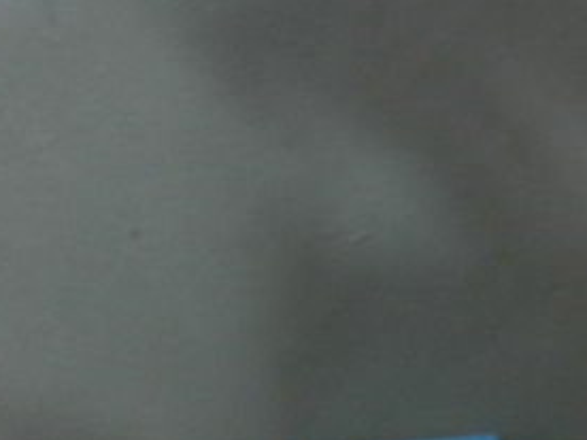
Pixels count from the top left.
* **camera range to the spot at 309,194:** 7 in
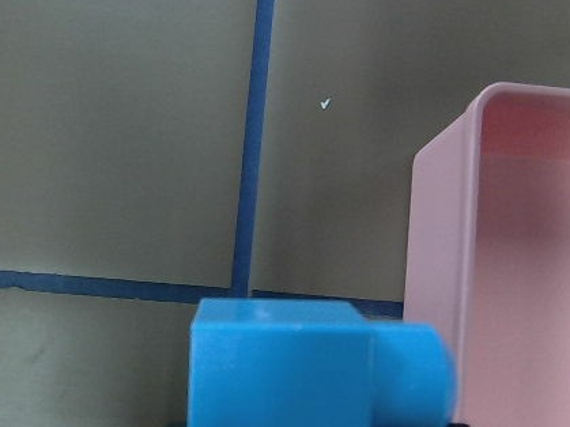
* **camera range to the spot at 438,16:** 15 in
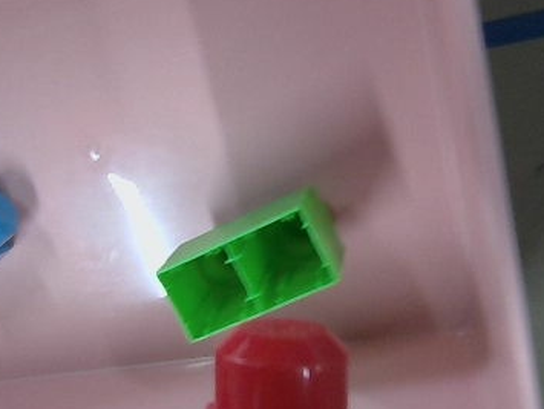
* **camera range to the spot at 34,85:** 13 in
